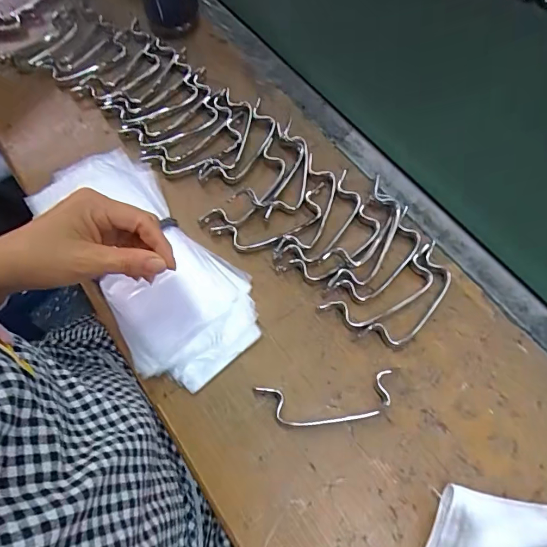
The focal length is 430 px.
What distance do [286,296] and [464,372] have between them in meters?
0.176

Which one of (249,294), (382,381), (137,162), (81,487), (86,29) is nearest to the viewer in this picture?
(81,487)

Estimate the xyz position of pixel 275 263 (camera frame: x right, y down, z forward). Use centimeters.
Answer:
(0.2, -1.0, 43.7)

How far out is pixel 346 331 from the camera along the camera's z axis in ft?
1.347

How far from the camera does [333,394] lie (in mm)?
385

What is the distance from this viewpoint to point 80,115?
0.533m

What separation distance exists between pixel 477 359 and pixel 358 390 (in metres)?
0.113

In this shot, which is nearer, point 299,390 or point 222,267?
point 299,390

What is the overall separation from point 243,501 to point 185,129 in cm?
40.1

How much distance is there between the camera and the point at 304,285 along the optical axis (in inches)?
17.04

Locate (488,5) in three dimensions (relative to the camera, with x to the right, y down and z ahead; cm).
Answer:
(29.5, -36.8, 59.6)

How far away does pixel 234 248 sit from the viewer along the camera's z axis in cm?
45.1

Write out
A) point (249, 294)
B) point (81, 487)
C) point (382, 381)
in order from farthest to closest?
point (249, 294)
point (382, 381)
point (81, 487)

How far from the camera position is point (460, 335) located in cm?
40.6

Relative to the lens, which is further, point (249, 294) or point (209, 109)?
point (209, 109)

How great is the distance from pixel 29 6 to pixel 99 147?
0.281 m

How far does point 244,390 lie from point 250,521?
102mm

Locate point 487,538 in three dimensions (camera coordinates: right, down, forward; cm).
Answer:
(15.5, 19.1, 31.4)

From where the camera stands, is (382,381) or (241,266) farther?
(241,266)

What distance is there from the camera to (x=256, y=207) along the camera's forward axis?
1.510ft

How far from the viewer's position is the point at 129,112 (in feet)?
1.728

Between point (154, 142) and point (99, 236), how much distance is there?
8.69 inches

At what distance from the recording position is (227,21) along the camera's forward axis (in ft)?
2.019
